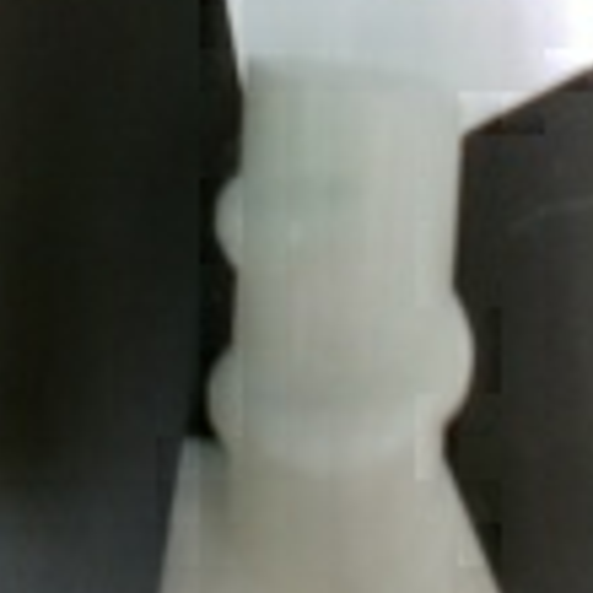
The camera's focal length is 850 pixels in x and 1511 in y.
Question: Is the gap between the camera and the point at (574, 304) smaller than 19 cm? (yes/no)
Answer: Yes.

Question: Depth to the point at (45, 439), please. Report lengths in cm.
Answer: Somewhere near 10.7 cm.

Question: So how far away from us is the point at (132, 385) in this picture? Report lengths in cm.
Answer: It's roughly 10.6 cm from the lens.

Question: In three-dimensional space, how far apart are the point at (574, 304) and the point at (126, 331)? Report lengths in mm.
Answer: Somewhere around 54 mm.

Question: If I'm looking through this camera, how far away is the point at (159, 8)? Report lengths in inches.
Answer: Depth: 3.9 in.

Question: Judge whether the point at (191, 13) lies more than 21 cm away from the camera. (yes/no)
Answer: No.

